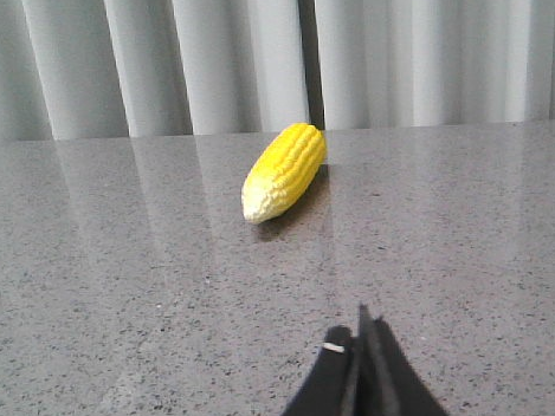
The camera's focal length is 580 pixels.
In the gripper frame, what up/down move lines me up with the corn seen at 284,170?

6.0 centimeters down

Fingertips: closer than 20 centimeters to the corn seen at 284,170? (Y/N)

N

